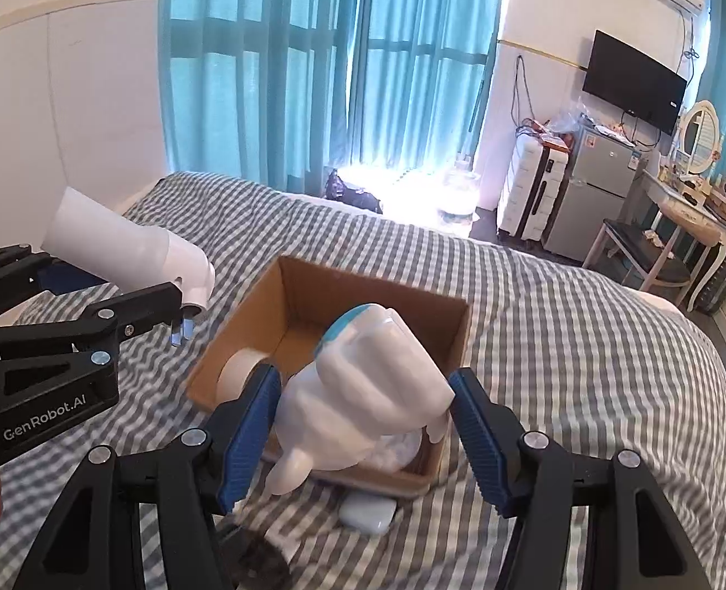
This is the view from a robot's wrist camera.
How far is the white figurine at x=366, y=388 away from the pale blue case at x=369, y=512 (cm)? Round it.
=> 26 centimetres.
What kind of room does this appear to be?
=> It appears to be a bedroom, with a bed in the foreground.
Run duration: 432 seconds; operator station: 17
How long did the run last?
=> The run lasted 432 seconds.
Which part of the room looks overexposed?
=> The floor area beneath the curtains is washed out by bright light.
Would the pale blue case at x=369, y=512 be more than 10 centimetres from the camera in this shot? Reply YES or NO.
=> YES.
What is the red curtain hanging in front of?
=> The curtain is teal, not red; it hangs in front of a bright window.
